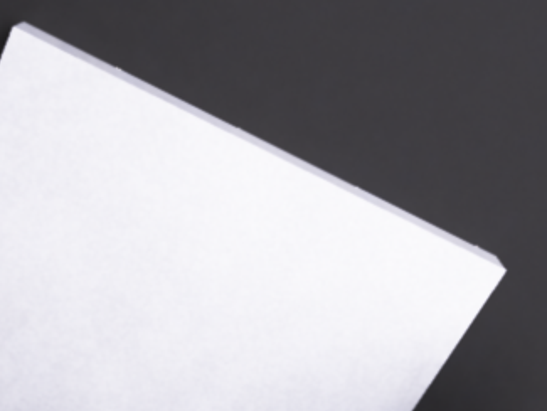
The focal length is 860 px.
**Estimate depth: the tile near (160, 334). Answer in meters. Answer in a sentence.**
Relative to the camera, the tile near (160, 334) sits at a depth of 0.120 meters.

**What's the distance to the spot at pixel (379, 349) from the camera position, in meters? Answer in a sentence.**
From the viewpoint of this photo, the spot at pixel (379, 349) is 0.121 meters away.

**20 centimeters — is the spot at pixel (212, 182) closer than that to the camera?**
Yes.

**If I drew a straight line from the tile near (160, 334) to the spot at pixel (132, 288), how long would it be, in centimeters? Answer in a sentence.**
The direct distance between the tile near (160, 334) and the spot at pixel (132, 288) works out to 0.8 centimeters.

